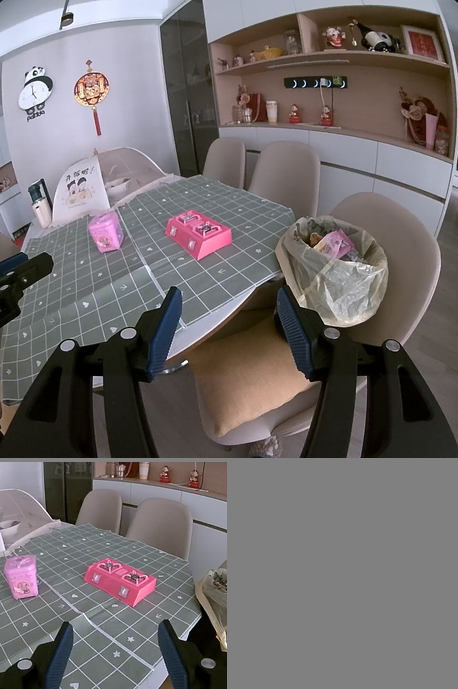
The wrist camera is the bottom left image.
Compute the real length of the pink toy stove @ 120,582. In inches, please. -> 7.1
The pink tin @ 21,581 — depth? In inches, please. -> 17.4
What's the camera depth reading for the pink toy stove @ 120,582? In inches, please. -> 19.6
